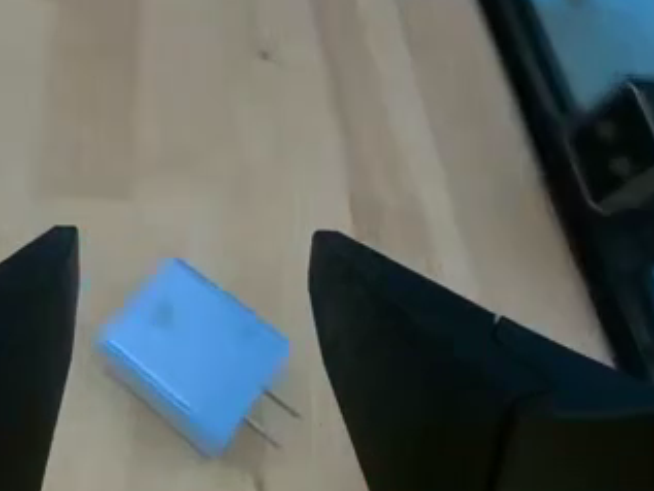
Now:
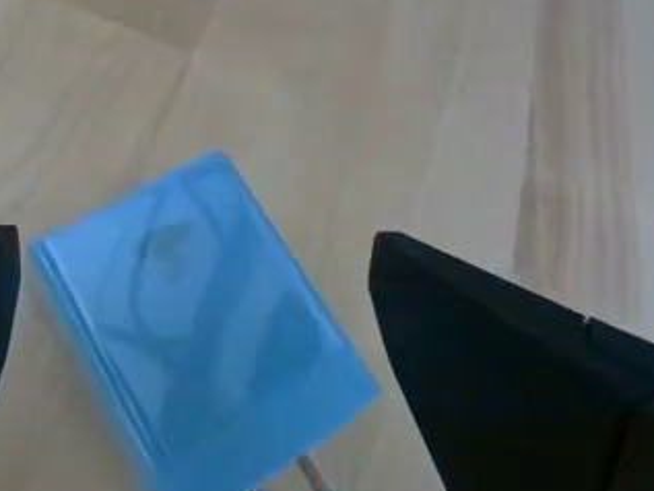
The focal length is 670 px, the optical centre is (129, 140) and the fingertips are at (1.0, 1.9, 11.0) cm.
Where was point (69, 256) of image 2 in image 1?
[116, 338]
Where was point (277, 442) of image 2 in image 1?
[245, 386]
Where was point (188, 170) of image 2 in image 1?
[158, 274]
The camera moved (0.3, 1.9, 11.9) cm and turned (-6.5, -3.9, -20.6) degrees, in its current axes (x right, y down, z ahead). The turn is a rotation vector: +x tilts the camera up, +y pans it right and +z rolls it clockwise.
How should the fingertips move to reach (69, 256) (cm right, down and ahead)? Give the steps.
Match in image 1: (116, 338)
Lens distortion: small
With the camera's turn undone = (116, 338) rotated by (6.5, 3.9, 20.6) degrees = (107, 250)
Disparity in x = 107 - 69 = 38 px
Pixels from centre = 107 - 129 = -22 px
Depth = (focal length * move right - pixels from centre * move ahead) / disparity = (670 * 0.3 - (-22) * 11.9) / 38 = (201 - (-261.8)) / 38 = 462.8 / 38 = 12.2 cm
Right of the camera = (x - centre x) * depth / focal length = (69 - 129) * 12.2 / 670 = -1.1 cm
Down from the camera = (y - centre y) * depth / focal length = (256 - 140) * 12.2 / 670 = 2.1 cm
Offset = (right, down, depth) - fingertips = (-1.1, 2.1, 12.2) - (1.0, 1.9, 11.0) = (-2.1, 0.2, 1.2) cm
Between the fingers? maybe
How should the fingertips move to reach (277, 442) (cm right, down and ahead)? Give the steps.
Match in image 1: (245, 386)
Lens distortion: small
With the camera's turn undone = (245, 386) rotated by (6.5, 3.9, 20.6) degrees = (208, 338)
Disparity in y = 338 - 442 = -104 px
Pixels from centre = 338 - 140 = 198 px
Depth = (focal length * move down - pixels from centre * move ahead) / disparity = (670 * 1.9 - 198 * 11.9) / (-104) = (1273 - 2356.2) / (-104) = -1083.2 / (-104) = 10.4 cm
Right of the camera = (x - centre x) * depth / focal length = (277 - 129) * 10.4 / 670 = 2.3 cm
Down from the camera = (y - centre y) * depth / focal length = (442 - 140) * 10.4 / 670 = 4.7 cm
Offset = (right, down, depth) - fingertips = (2.3, 4.7, 10.4) - (1.0, 1.9, 11.0) = (1.3, 2.8, -0.6) cm
Between the fingers? no
